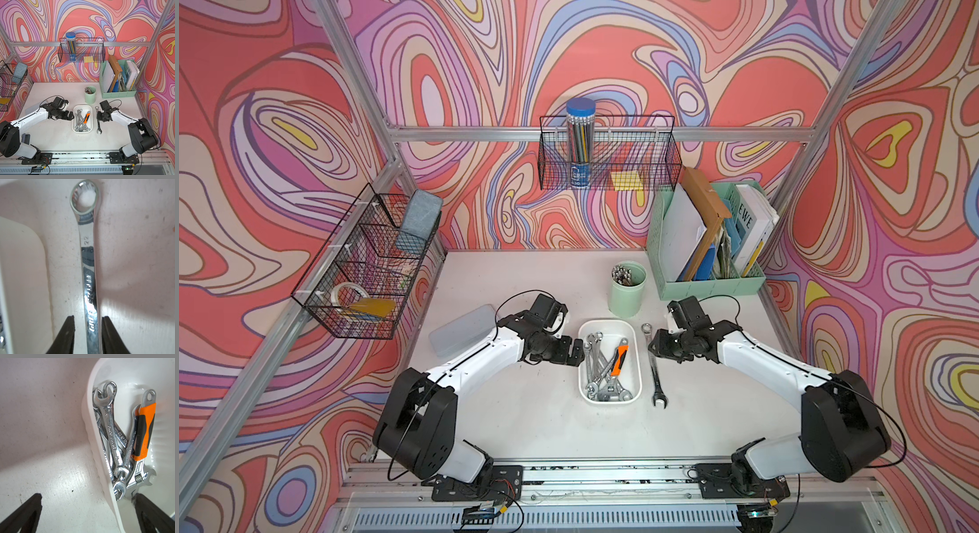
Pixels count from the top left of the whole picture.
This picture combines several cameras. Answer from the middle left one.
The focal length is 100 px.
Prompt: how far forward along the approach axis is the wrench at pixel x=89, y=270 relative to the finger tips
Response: 4.0 centimetres

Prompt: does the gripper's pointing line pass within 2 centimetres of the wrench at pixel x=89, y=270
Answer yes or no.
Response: No

